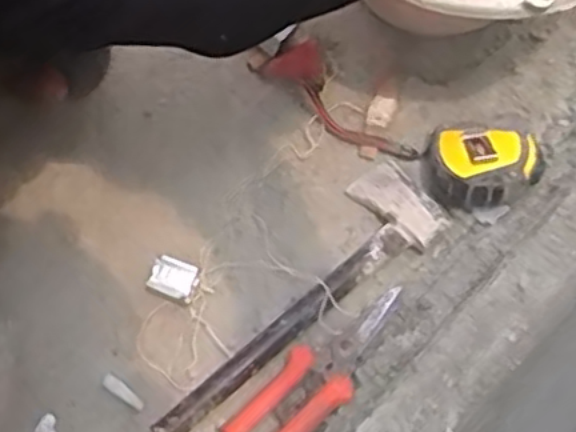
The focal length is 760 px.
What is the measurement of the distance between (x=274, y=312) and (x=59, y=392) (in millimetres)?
175

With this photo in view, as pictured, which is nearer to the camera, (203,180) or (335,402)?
(335,402)

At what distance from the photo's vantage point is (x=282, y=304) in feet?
1.944

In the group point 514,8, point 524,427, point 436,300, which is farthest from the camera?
point 436,300

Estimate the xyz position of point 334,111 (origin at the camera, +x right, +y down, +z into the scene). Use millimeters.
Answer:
(37, -87, 642)

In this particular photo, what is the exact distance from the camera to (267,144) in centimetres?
63.4

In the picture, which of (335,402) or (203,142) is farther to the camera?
(203,142)

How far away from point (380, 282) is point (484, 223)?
0.094 meters

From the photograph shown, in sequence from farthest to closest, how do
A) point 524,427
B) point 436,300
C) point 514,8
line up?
point 436,300 > point 514,8 > point 524,427

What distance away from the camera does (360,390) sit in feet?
1.859

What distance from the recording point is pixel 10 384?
1.854ft

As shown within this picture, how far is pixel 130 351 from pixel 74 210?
12.1 cm

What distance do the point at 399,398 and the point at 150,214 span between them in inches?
9.18

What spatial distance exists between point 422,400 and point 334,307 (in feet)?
0.292

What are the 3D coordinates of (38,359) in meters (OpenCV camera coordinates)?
(-0.192, 0.111, 0.573)

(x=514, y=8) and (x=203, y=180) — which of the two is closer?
(x=514, y=8)

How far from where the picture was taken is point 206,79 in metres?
0.641

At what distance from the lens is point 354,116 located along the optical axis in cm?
63.9

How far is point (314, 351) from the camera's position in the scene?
1.901 feet

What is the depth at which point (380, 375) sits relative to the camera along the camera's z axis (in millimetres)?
569

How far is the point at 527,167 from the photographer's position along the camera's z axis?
594mm

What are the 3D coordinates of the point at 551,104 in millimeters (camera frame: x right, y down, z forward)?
(214, -92, 657)

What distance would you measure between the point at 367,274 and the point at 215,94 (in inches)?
7.72
